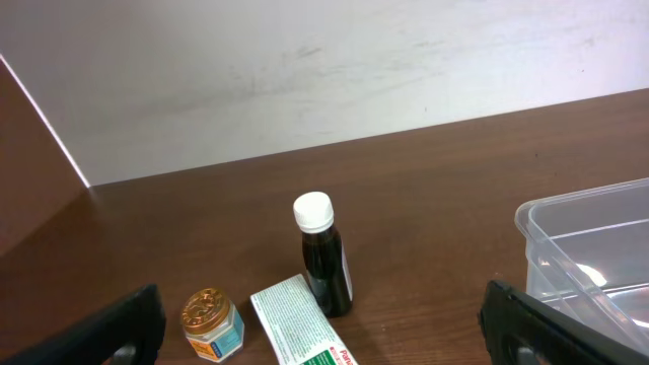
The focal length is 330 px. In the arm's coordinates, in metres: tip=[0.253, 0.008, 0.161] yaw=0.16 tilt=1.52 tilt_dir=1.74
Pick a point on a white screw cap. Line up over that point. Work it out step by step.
White screw cap: pixel (314, 212)
Going straight down, the gripper lands: below the picture
Error right in the picture ~ -0.020 m
Error up in the picture ~ 0.140 m
Picture right, in the arm's axes = (cos(yaw), sin(yaw)) = (cos(0.16), sin(0.16)) = (0.987, 0.159)
Picture up, in the arm's axes = (-sin(yaw), cos(yaw)) = (-0.159, 0.987)
Move = error right * picture right + error up * picture up = -0.020 * (0.987, 0.159) + 0.140 * (-0.159, 0.987) = (-0.042, 0.135) m
Goal = tip + move = (0.253, 0.008) + (-0.042, 0.135) = (0.211, 0.143) m
Length of the move = sqrt((-0.042)**2 + 0.135**2) = 0.141 m
Lined up before the move (within 0.02 m)? 0.141 >= 0.02, so no
